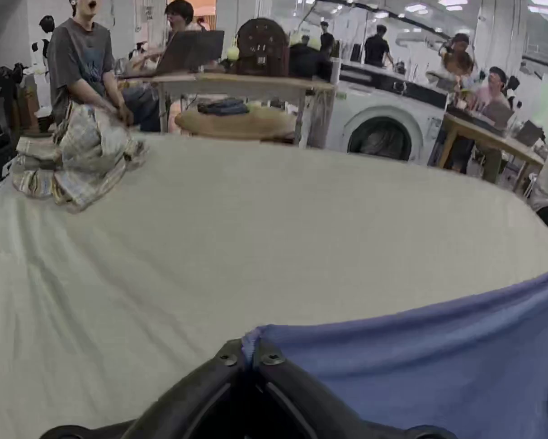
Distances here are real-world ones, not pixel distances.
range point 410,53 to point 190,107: 7068 mm
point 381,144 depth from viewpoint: 1211 mm
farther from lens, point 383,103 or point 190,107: point 190,107
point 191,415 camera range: 57 mm
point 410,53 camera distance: 5586 mm
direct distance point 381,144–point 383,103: 222 mm
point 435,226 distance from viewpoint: 532 mm
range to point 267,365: 84 mm
